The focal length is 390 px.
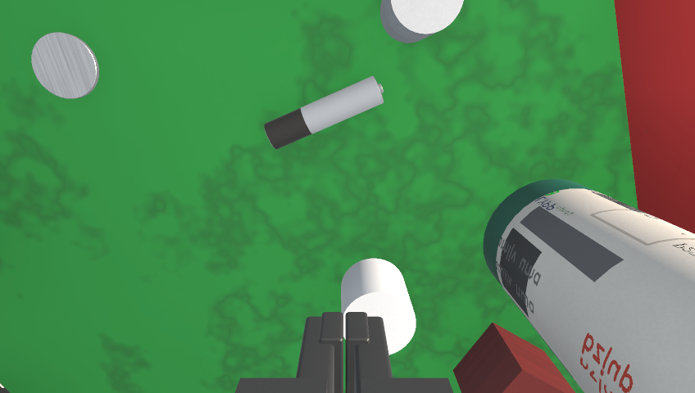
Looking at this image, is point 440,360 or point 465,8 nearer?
point 465,8

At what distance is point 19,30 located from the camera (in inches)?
5.54

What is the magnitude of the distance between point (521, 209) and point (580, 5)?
0.076 metres

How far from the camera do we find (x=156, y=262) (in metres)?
0.167

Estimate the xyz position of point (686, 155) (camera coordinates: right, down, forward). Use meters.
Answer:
(0.113, -0.014, 0.131)

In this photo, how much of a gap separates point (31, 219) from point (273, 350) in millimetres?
115

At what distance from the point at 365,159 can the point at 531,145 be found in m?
0.066

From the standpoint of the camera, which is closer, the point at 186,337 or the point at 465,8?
the point at 465,8

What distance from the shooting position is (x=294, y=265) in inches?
6.66

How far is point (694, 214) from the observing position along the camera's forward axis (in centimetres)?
13.5

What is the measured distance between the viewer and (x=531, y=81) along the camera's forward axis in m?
0.149

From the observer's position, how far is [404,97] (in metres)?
0.150

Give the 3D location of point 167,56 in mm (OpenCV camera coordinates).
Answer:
(-66, -51, 144)

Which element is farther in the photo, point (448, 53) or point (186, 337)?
point (186, 337)

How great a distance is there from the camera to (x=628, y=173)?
0.160m

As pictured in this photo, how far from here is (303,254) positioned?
16.8 cm

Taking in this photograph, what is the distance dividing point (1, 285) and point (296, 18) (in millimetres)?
168
